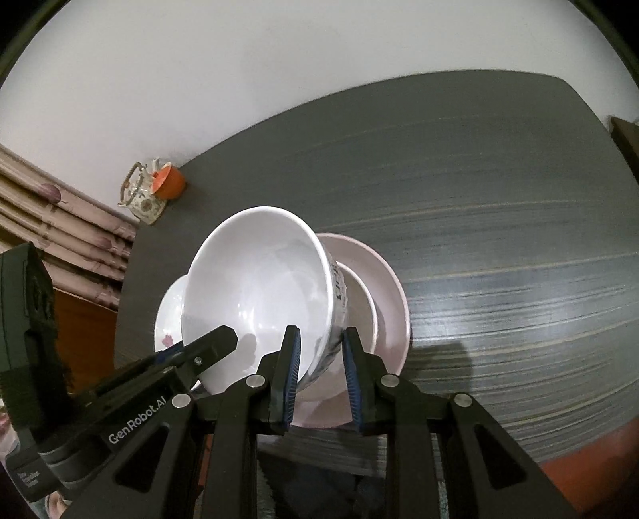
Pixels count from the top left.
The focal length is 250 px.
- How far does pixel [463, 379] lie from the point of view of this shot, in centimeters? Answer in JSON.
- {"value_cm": 18.5}
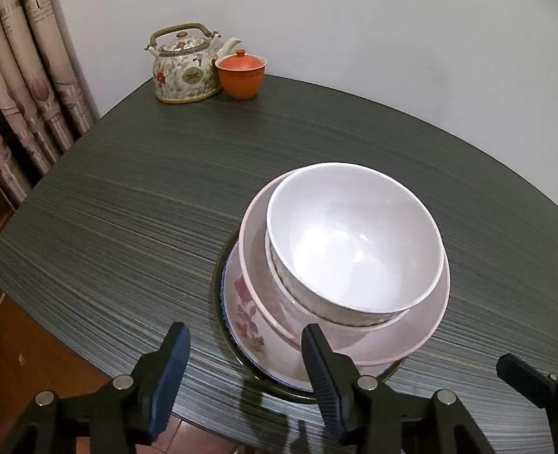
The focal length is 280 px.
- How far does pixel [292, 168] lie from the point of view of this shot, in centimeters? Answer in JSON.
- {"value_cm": 35.3}
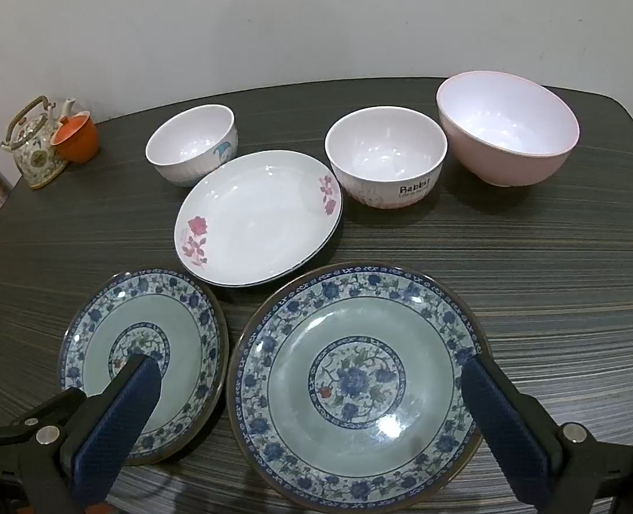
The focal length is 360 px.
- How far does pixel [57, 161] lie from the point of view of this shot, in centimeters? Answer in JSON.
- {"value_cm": 52.1}
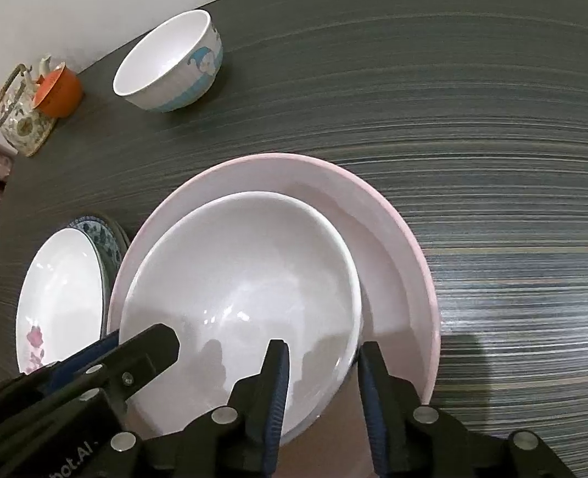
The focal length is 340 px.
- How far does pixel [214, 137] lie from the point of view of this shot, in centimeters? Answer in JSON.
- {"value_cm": 28.1}
